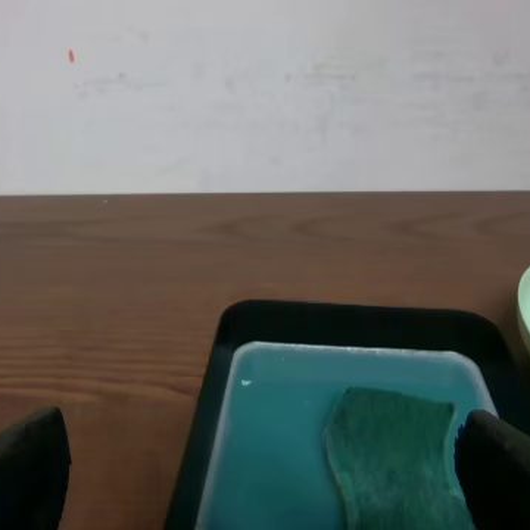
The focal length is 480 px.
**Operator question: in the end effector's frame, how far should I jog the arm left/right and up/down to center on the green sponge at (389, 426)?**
You'd move 7 cm right and 13 cm down.

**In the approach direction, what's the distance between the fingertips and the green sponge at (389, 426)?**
Close to 13 cm.

